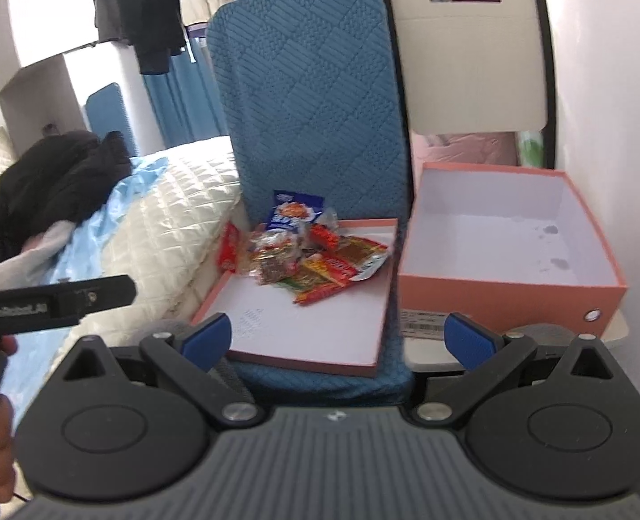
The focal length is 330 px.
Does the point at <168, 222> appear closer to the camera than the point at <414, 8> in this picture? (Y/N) N
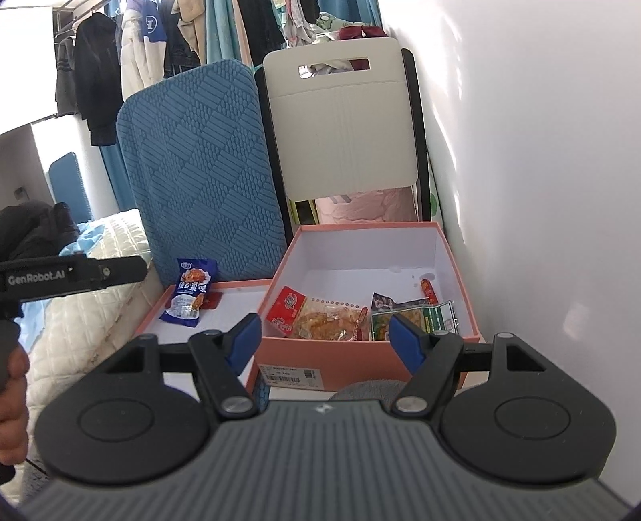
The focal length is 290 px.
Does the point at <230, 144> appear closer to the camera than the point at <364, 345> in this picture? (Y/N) N
